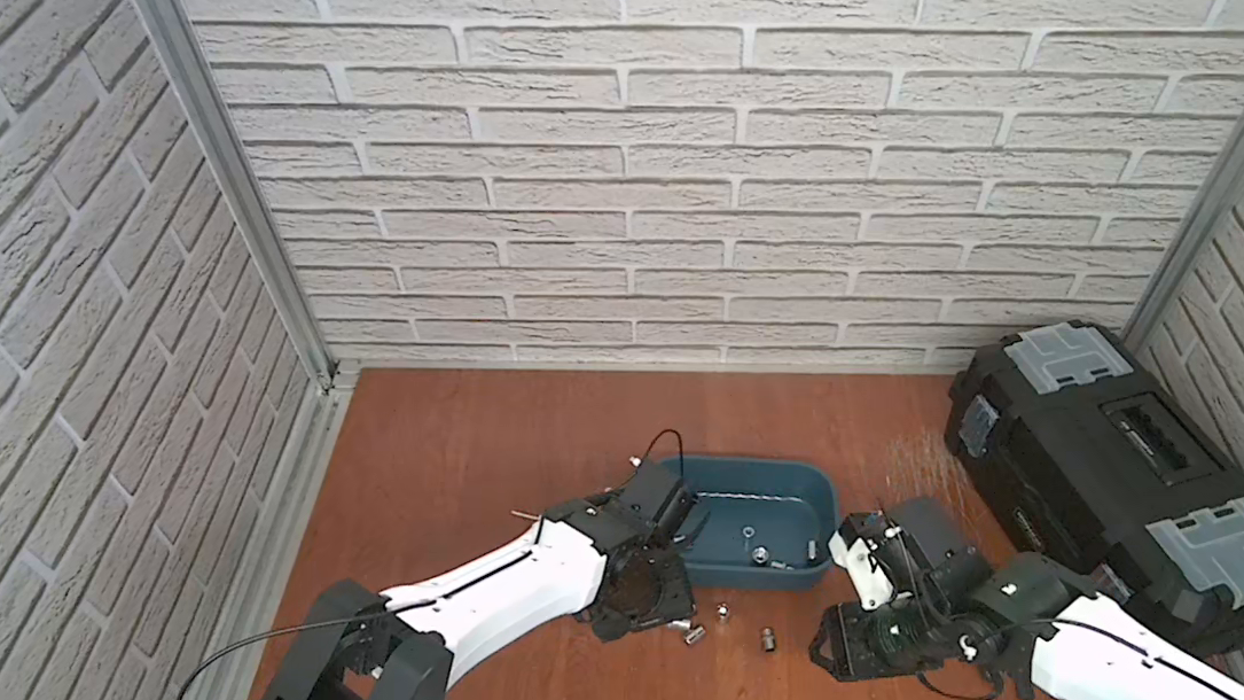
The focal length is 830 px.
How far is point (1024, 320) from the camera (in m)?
1.19
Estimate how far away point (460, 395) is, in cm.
120.1
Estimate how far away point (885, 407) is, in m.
1.20
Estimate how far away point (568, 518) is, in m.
0.66
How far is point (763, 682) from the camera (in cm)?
93.1
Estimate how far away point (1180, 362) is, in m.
1.12
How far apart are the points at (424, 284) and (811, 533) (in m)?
0.63
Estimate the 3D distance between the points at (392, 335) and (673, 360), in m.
0.42
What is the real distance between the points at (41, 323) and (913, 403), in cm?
101.7
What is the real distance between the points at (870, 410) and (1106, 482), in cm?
35.8
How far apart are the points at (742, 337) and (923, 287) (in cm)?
26.5
